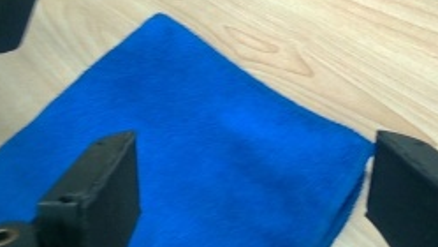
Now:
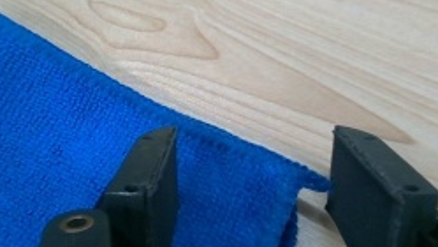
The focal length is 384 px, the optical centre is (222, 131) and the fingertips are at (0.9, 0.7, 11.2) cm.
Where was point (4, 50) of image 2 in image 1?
[185, 48]
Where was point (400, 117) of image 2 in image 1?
[429, 129]
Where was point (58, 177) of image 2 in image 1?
[211, 133]
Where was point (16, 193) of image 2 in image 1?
[178, 143]
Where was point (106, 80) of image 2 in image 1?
[245, 77]
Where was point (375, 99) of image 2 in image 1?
[414, 116]
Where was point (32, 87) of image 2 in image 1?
[199, 73]
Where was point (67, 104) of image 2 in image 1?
[220, 88]
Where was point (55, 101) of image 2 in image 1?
[212, 85]
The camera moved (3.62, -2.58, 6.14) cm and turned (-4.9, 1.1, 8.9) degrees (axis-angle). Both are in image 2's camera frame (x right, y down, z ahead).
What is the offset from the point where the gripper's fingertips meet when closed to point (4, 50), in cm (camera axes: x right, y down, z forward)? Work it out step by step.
Same point in image 1: (185, 48)
Lens distortion: small
Without the rotation = (185, 48) rotated by (4.9, -1.1, -8.9) degrees = (161, 20)
Parallax in x = 161 − 4 = 157 px
Pixels from centre = 161 − 222 = -61 px
Depth = (focal length × move right − pixels from centre × move ahead) / parallax = (384 × 3.62 − (-61) × 6.14) / 157 = (1390.08 − (-374.54)) / 157 = 1764.62 / 157 = 11.2 cm
Right of the camera = (x − centre x) × depth / focal length = (4 − 222) × 11.2 / 384 = -6.4 cm
Down from the camera = (y − centre y) × depth / focal length = (50 − 131) × 11.2 / 384 = -2.4 cm
Offset = (right, down, depth) − fingertips = (-6.4, -2.4, 11.2) − (0.9, 0.7, 11.2) = (-7.3, -3.1, 0.0) cm
Between the fingers? no
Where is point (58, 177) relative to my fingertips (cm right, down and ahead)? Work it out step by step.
Same point in image 1: (211, 133)
Lens distortion: small
Without the rotation = (211, 133) rotated by (4.9, -1.1, -8.9) degrees = (201, 102)
Parallax in x = 201 − 58 = 143 px
Pixels from centre = 201 − 222 = -21 px
Depth = (focal length × move right − pixels from centre × move ahead) / parallax = (384 × 3.62 − (-21) × 6.14) / 143 = (1390.08 − (-128.94)) / 143 = 1519.02 / 143 = 10.6 cm
Right of the camera = (x − centre x) × depth / focal length = (58 − 222) × 10.6 / 384 = -4.5 cm
Down from the camera = (y − centre y) × depth / focal length = (177 − 131) × 10.6 / 384 = 1.3 cm
Offset = (right, down, depth) − fingertips = (-4.5, 1.3, 10.6) − (0.9, 0.7, 11.2) = (-5.4, 0.6, -0.6) cm
Between the fingers? no
